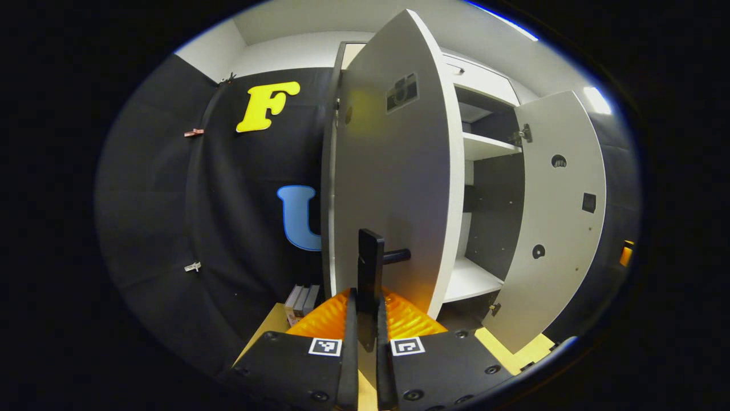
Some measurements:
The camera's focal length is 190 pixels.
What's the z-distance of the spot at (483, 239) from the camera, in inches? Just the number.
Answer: 22.0
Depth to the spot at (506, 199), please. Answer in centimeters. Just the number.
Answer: 43.8
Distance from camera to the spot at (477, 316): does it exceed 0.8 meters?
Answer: Nope.
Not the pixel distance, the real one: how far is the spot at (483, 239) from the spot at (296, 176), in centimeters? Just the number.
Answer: 79.2
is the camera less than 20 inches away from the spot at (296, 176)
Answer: Nope.
